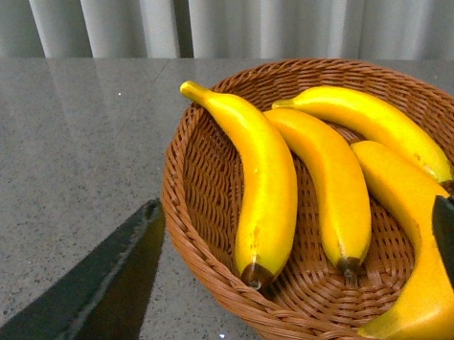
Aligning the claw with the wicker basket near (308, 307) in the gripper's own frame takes 26 mm right and 154 mm down.
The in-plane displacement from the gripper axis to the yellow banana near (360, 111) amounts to 97 mm right and 115 mm down.
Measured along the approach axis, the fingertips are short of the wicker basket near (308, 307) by 74 mm.
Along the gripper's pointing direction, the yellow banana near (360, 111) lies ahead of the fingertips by 264 mm.
